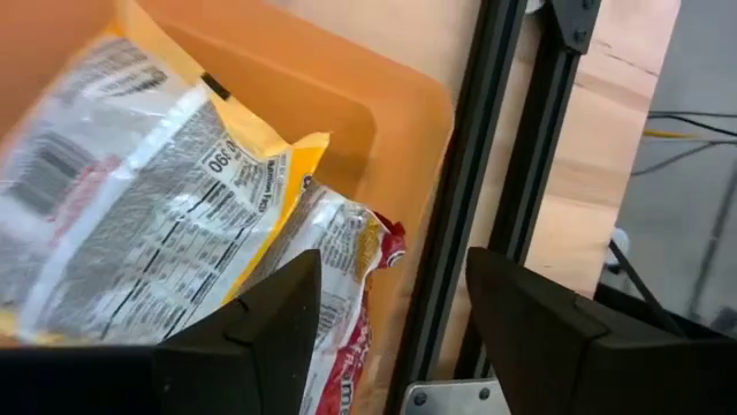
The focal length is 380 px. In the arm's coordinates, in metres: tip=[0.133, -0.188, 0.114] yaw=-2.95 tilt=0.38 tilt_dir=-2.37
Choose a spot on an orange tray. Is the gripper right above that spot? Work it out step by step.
Orange tray: pixel (346, 98)
Spot straight below the gripper: (347, 226)
Error right in the picture ≈ 0.017 m
Error up in the picture ≈ 0.063 m
Picture right, in the arm's axes = (cos(yaw), sin(yaw)) = (cos(-2.95), sin(-2.95)) = (-0.982, -0.190)
Picture up, in the arm's axes = (-sin(yaw), cos(yaw)) = (0.190, -0.982)
Move = error right × picture right + error up × picture up = 0.017 × (-0.982, -0.190) + 0.063 × (0.190, -0.982) = (-0.005, -0.065) m
New position = tip + move = (0.133, -0.188) + (-0.005, -0.065) = (0.128, -0.253) m
Distance to move = √((-0.005)² + (-0.065)²) = 0.065 m
Lined up (within 0.02 m)? 0.065 ≥ 0.02, so no
